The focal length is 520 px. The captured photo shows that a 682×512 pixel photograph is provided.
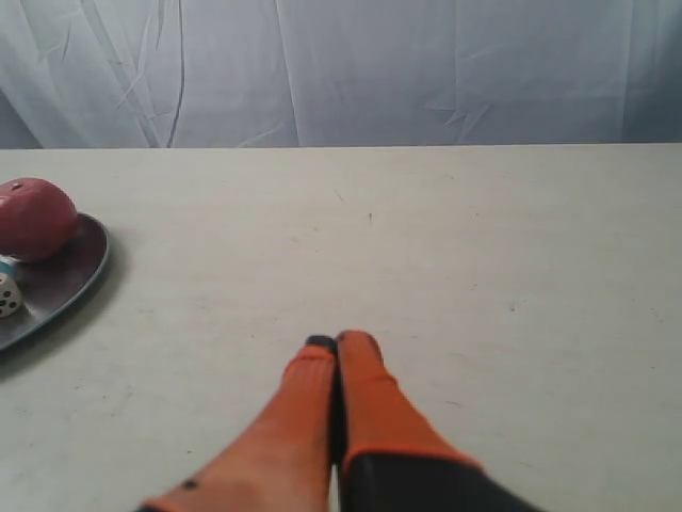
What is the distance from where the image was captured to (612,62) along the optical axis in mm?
682

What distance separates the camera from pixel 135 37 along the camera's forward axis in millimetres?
826

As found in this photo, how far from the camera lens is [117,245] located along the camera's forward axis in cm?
52.9

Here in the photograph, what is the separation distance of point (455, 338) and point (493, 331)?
29 mm

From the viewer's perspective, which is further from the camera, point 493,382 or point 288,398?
point 493,382

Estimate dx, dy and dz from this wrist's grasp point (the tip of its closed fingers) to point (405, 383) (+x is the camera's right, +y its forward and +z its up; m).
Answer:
(0.044, 0.227, -0.066)

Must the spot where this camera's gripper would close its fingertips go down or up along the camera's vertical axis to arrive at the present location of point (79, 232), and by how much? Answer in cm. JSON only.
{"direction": "up", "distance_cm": 3.4}

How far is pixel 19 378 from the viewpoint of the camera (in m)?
0.39

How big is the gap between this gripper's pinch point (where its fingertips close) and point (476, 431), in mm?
225

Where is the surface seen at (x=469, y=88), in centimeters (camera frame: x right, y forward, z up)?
(18.3, 74.3, 20.6)

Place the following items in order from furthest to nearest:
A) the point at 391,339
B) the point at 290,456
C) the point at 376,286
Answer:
the point at 376,286 > the point at 391,339 > the point at 290,456

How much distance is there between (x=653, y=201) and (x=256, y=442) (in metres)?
0.54

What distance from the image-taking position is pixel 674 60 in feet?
2.18

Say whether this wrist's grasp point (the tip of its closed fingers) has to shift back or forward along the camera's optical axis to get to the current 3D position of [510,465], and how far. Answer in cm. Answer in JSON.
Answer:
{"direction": "forward", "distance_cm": 17.2}

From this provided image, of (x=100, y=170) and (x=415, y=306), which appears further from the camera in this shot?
(x=100, y=170)

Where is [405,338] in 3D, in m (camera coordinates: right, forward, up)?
(0.048, 0.381, -0.076)

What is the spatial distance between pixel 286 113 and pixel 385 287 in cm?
47.8

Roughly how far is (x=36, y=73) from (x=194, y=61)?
0.30 meters

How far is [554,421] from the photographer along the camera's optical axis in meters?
0.31

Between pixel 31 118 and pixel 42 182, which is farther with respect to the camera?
pixel 31 118

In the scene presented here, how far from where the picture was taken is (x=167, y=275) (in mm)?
477

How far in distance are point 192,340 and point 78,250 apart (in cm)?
19.4

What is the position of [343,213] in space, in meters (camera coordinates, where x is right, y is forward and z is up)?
(0.004, 0.543, 0.021)

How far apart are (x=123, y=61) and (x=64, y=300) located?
53.2 cm

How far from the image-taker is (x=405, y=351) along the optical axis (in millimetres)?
371

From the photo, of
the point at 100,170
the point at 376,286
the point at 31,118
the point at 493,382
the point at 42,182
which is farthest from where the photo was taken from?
the point at 31,118

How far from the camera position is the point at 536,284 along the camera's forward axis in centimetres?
41.9
